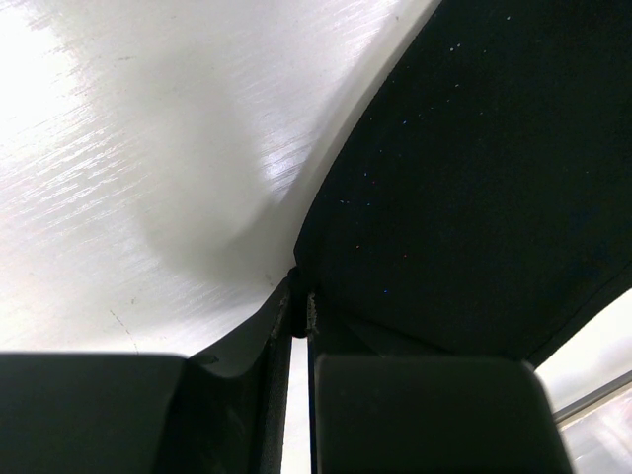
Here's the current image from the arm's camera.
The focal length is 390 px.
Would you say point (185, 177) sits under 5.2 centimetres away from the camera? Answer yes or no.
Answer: no
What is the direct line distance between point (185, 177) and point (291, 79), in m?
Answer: 0.041 metres
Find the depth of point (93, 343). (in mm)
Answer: 136 millimetres
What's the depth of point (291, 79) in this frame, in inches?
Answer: 4.2 inches
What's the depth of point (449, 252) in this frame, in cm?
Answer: 15.3 centimetres
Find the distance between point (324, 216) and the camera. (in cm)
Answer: 12.9 centimetres
